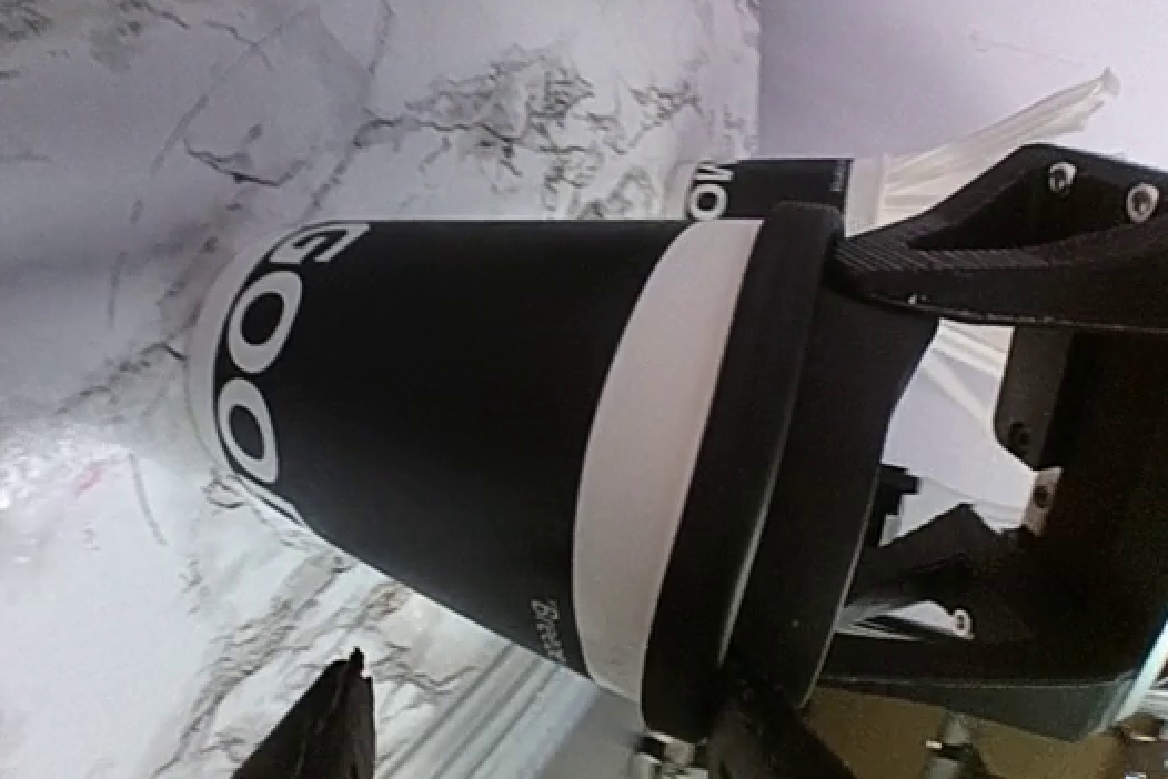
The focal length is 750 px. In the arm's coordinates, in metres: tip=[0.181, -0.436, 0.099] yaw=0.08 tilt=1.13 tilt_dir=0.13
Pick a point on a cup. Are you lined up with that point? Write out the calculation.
Cup: at (527, 413)
Spot straight below the gripper: (540, 695)
Offset right in the image ≈ 0.014 m
Offset up in the image ≈ 0.037 m
Image right, in the arm's axes = (cos(yaw), sin(yaw)) = (cos(0.08), sin(0.08)) = (0.997, 0.080)
Image up, in the arm's axes = (-sin(yaw), cos(yaw)) = (-0.080, 0.997)
Move = offset right * image right + offset up * image up = 0.014 * (0.997, 0.080) + 0.037 * (-0.080, 0.997) = (0.011, 0.038) m
Target = tip + move = (0.181, -0.436) + (0.011, 0.038) = (0.192, -0.398) m
Distance to move = sqrt(0.011^2 + 0.038^2) = 0.040 m
Lined up (within 0.02 m)? 0.040 >= 0.02, so no
